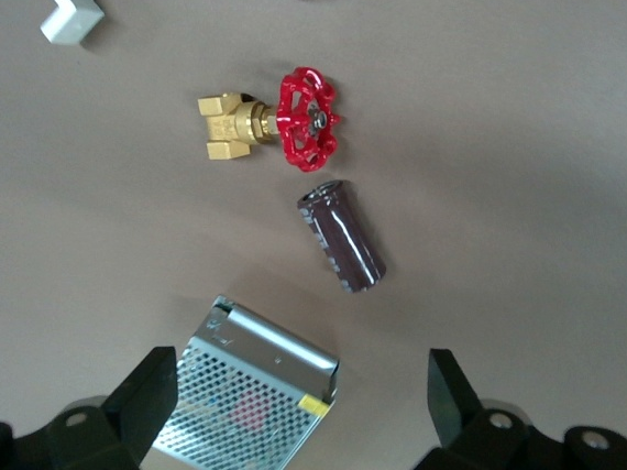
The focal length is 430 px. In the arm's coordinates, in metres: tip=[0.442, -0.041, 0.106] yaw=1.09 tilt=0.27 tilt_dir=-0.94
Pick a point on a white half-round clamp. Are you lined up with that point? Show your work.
White half-round clamp: pixel (77, 13)
Where the gripper would land: (329, 267)
Gap right in the image ≈ -0.129 m
Gap up in the image ≈ 0.140 m
Image right, in the arm's axes = (cos(yaw), sin(yaw)) = (cos(1.09), sin(1.09)) = (0.462, 0.887)
Image up, in the arm's axes = (-sin(yaw), cos(yaw)) = (-0.887, 0.462)
Move = gap right × image right + gap up × image up = -0.129 × (0.462, 0.887) + 0.140 × (-0.887, 0.462) = (-0.184, -0.050) m
New position = tip + move = (0.442, -0.041) + (-0.184, -0.050) = (0.258, -0.091) m
Length of the move = √((-0.184)² + (-0.050)²) = 0.191 m
Lined up (within 0.02 m)? 0.191 ≥ 0.02, so no
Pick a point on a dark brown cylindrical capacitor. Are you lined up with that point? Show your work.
Dark brown cylindrical capacitor: pixel (327, 206)
Where the gripper would land: (329, 267)
Gap right in the image ≈ -0.001 m
Gap up in the image ≈ 0.037 m
Image right, in the arm's axes = (cos(yaw), sin(yaw)) = (cos(1.09), sin(1.09)) = (0.462, 0.887)
Image up, in the arm's axes = (-sin(yaw), cos(yaw)) = (-0.887, 0.462)
Move = gap right × image right + gap up × image up = -0.001 × (0.462, 0.887) + 0.037 × (-0.887, 0.462) = (-0.033, 0.016) m
New position = tip + move = (0.442, -0.041) + (-0.033, 0.016) = (0.409, -0.025) m
Length of the move = √((-0.033)² + 0.016²) = 0.037 m
Lined up (within 0.02 m)? 0.037 ≥ 0.02, so no
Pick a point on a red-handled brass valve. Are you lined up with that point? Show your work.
Red-handled brass valve: pixel (241, 122)
Where the gripper would land: (329, 267)
Gap right in the image ≈ -0.045 m
Gap up in the image ≈ 0.084 m
Image right, in the arm's axes = (cos(yaw), sin(yaw)) = (cos(1.09), sin(1.09)) = (0.462, 0.887)
Image up, in the arm's axes = (-sin(yaw), cos(yaw)) = (-0.887, 0.462)
Move = gap right × image right + gap up × image up = -0.045 × (0.462, 0.887) + 0.084 × (-0.887, 0.462) = (-0.095, -0.001) m
New position = tip + move = (0.442, -0.041) + (-0.095, -0.001) = (0.347, -0.042) m
Length of the move = √((-0.095)² + (-0.001)²) = 0.095 m
Lined up (within 0.02 m)? 0.095 ≥ 0.02, so no
